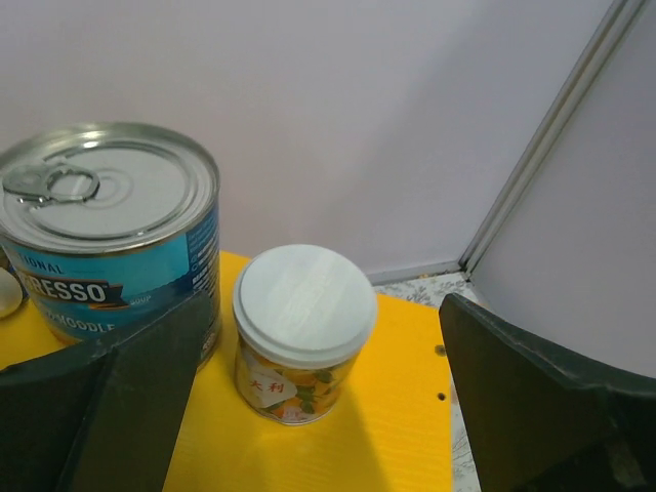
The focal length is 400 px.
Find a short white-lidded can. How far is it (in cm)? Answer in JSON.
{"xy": [303, 302], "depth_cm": 17.8}
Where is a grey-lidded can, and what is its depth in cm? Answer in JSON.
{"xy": [110, 207], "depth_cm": 15.2}
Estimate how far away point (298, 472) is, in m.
0.196
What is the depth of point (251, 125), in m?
0.478
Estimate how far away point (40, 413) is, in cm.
6.4
